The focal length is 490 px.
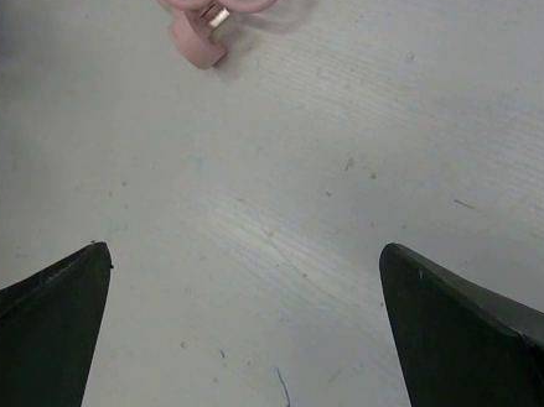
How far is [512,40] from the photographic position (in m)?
0.236

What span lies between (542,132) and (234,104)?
0.172m

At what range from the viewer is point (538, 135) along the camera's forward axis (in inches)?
9.04

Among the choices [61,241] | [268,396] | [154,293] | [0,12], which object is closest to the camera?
[268,396]

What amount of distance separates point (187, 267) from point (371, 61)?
0.562 ft

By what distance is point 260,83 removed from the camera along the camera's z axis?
30.1 centimetres

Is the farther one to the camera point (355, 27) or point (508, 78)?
point (355, 27)

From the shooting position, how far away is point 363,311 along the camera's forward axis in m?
0.264

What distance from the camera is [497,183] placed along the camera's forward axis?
237mm

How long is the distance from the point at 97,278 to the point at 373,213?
0.166m

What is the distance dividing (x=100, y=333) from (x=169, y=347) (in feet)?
0.214

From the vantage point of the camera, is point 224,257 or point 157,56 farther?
point 157,56

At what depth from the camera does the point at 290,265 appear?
0.937 ft

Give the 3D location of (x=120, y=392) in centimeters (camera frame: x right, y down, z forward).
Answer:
(-10.8, 13.5, 34.3)

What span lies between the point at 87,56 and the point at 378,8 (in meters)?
0.232

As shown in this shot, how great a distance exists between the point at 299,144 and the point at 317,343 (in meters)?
0.114

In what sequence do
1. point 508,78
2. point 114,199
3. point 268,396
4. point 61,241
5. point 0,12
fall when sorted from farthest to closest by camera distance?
point 0,12, point 61,241, point 114,199, point 268,396, point 508,78

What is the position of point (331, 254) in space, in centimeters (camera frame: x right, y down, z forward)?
(3.3, 2.8, 27.5)

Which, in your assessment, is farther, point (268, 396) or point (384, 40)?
point (268, 396)

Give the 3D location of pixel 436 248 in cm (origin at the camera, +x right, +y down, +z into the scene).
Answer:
(8.2, 2.2, 24.8)

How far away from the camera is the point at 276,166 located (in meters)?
0.293

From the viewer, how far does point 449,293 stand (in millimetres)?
102

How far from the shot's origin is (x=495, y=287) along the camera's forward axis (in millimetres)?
235
